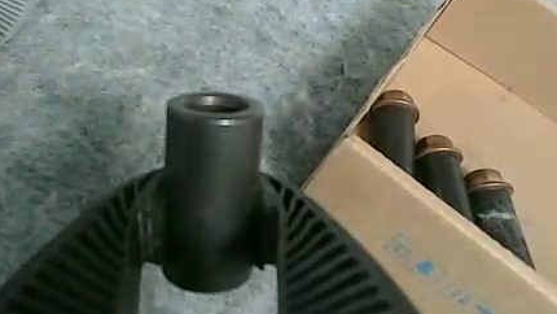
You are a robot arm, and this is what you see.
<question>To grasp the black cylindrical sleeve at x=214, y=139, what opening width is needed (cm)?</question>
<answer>2.0</answer>
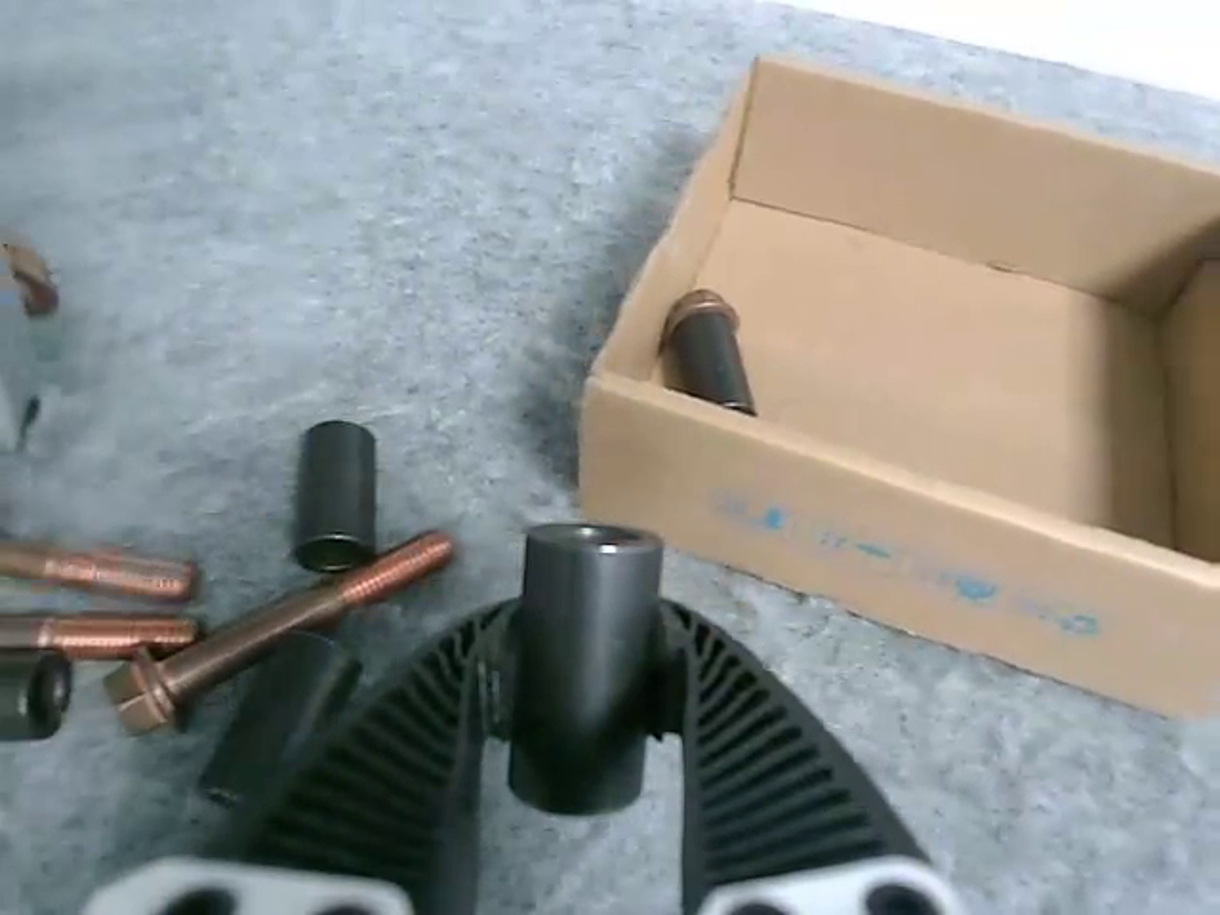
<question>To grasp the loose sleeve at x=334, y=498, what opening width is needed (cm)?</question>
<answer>1.7</answer>
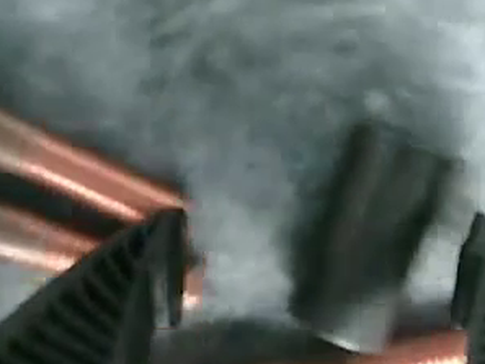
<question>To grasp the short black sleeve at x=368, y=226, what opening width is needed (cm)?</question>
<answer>1.7</answer>
